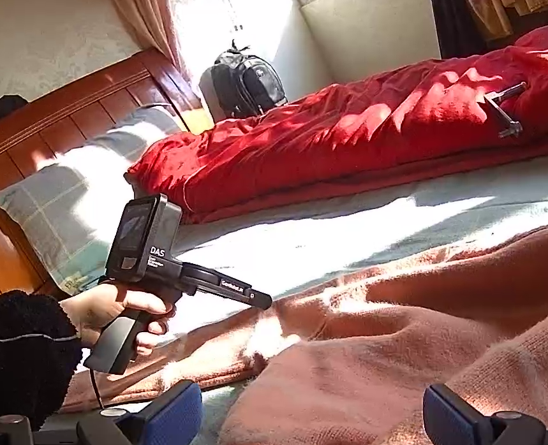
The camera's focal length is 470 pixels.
Let me know the depth of pixel <424, 312>. I need it in inches. Answer: roughly 14.7 inches
how far is it pixel <280, 442> to pixel <36, 125>
I need it in inches. Answer: roughly 56.1 inches
i need the depth for pixel <497, 257>
I need it in inches. Answer: roughly 14.2 inches
Looking at this photo, is pixel <124, 19> farther from the camera than pixel <304, 208>? Write 1 for yes and 0 for no. Answer: 1
closest to cam between pixel <280, 442> and pixel <36, 125>? Answer: pixel <280, 442>
What's the distance to pixel <182, 243> from the camera position, in inches? Answer: roughly 43.4 inches
Calculate the distance from pixel <182, 243> to pixel <124, 19>. I need it in inches. Answer: roughly 42.4 inches
